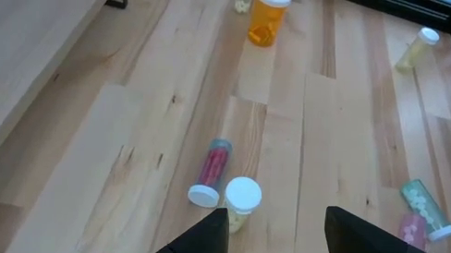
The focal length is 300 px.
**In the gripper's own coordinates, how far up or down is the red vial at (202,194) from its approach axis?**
down by 2.0 inches

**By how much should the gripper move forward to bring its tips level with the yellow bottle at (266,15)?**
approximately 12.2 inches

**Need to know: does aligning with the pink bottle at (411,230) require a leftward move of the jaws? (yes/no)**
no

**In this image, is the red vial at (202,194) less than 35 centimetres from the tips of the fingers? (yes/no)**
yes

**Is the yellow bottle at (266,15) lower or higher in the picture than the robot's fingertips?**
higher

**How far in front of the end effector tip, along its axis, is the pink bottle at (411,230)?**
approximately 6.3 inches

